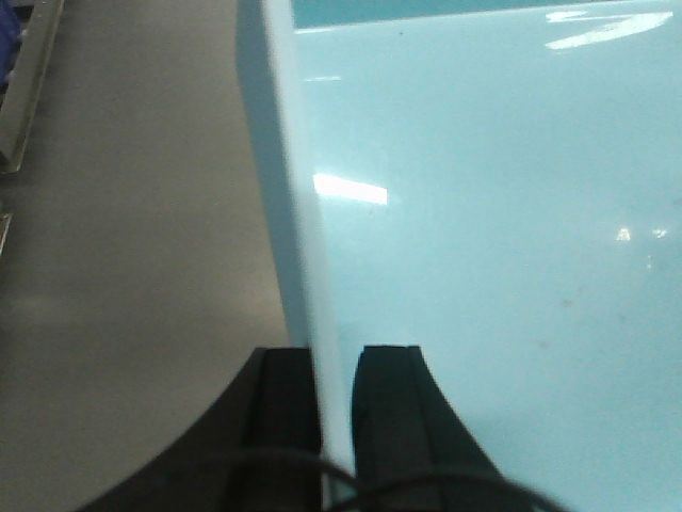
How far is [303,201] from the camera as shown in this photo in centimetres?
11.1

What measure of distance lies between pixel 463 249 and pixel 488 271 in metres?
0.011

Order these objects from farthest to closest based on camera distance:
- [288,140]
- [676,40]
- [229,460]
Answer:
[676,40] > [288,140] > [229,460]

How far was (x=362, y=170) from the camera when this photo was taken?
0.616 feet

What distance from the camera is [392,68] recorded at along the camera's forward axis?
19.8 cm

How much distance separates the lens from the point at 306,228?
110 mm

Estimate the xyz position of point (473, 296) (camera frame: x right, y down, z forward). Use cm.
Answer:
(4.8, 2.1, 17.6)

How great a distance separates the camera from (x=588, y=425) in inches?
6.54

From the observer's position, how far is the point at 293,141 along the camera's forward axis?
0.113m

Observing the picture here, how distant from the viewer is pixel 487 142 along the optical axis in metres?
0.195

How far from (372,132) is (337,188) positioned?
2.5 centimetres

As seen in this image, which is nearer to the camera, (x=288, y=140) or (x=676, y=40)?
(x=288, y=140)

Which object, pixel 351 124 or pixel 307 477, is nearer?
pixel 307 477

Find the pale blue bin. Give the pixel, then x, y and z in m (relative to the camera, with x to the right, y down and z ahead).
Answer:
(481, 267), at (0.052, 0.012, 0.179)

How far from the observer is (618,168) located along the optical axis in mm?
200

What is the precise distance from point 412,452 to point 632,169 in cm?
17.1

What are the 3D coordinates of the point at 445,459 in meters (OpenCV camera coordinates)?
(0.016, 0.031, 0.073)

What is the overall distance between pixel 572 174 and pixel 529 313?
0.058m
